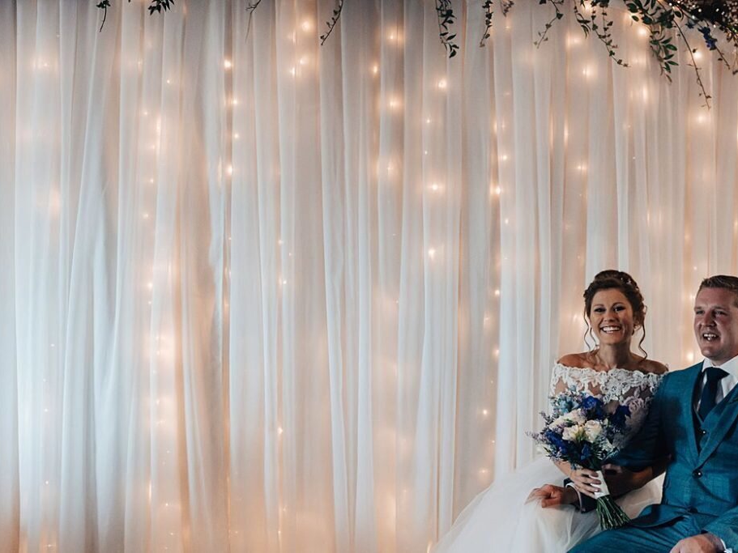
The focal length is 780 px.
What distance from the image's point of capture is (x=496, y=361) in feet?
12.1

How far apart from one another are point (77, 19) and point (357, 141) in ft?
4.74

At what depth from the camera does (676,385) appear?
2.78m

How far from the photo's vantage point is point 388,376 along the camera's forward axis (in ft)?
12.1

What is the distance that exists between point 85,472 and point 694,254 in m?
3.11

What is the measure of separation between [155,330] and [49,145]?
1.01m

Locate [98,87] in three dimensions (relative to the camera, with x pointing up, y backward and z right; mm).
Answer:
(893, -3638, -1275)

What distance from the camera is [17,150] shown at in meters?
3.64

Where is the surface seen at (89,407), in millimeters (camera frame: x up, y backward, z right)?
(-615, -3623, -1311)

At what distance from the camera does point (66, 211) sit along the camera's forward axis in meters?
3.61

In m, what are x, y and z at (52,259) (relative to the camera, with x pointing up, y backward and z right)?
(0.08, -3.62, -1.48)

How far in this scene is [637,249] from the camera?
3692 millimetres

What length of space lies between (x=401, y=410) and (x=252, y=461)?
2.42 feet

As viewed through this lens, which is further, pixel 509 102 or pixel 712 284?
pixel 509 102

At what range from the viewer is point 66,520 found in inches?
139

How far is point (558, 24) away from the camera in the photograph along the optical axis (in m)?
3.70

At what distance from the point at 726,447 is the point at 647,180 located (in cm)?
157

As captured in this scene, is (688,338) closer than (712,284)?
No

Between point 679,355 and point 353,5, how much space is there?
7.48 feet

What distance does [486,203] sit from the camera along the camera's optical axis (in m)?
3.69

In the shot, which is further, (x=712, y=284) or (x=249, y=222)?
(x=249, y=222)
